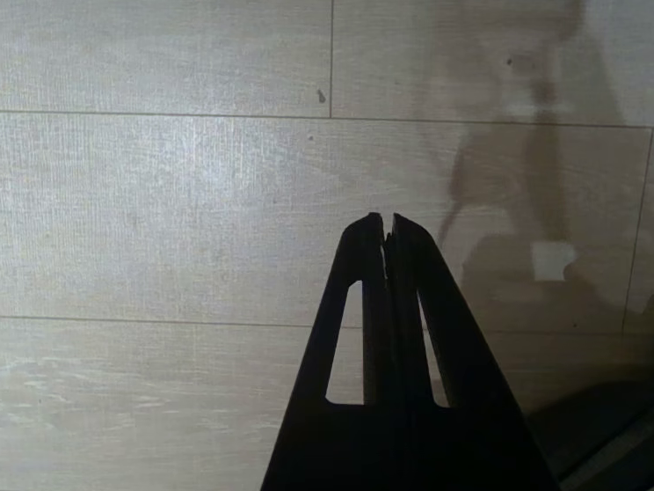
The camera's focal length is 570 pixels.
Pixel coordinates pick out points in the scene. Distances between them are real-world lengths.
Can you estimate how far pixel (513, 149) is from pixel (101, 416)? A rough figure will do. about 48cm
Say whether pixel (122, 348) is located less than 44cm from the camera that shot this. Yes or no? no
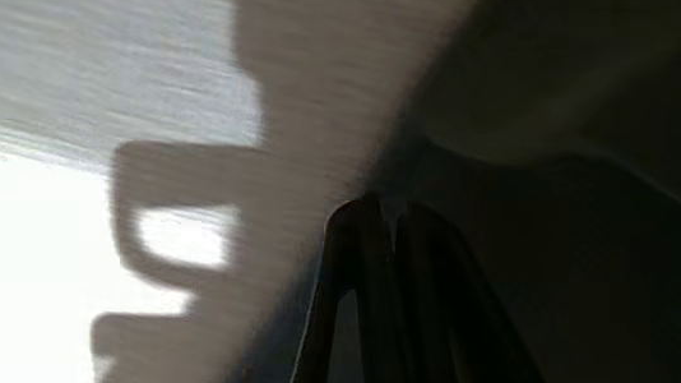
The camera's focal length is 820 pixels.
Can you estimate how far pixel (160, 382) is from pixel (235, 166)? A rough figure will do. about 5cm
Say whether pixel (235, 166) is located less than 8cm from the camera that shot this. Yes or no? no
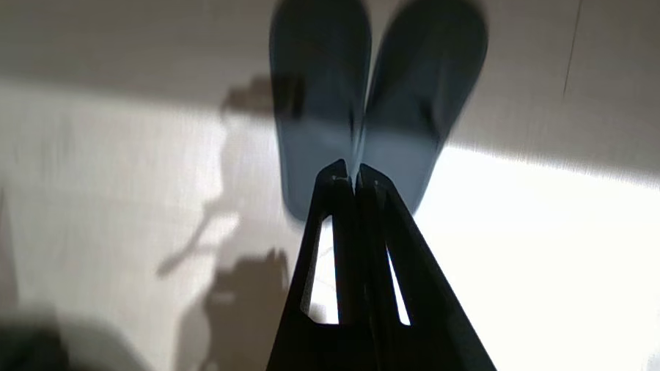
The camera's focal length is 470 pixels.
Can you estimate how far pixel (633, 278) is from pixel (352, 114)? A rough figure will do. about 37cm
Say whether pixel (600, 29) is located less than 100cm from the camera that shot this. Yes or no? yes
